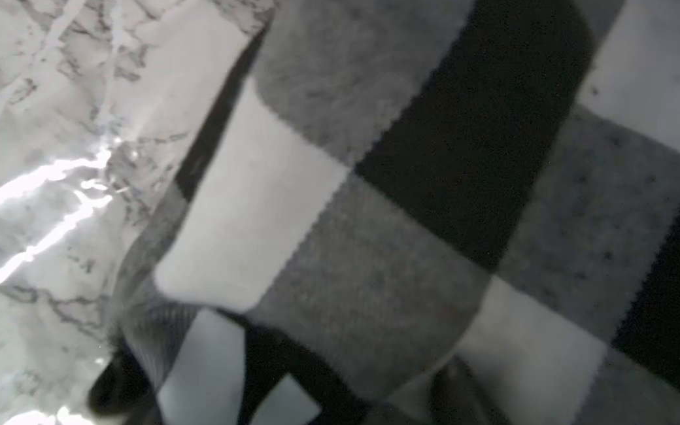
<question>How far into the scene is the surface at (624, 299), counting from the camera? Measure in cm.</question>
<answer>About 9.6 centimetres from the camera.</answer>
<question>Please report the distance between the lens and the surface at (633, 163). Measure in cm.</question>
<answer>About 9.8 centimetres from the camera.</answer>
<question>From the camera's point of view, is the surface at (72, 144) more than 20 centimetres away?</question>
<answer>No</answer>
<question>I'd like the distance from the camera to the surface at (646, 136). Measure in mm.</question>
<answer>Close to 99 millimetres.</answer>
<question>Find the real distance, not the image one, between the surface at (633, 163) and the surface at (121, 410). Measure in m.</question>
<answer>Roughly 0.118 metres in a straight line.</answer>
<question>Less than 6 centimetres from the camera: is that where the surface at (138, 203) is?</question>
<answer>No</answer>
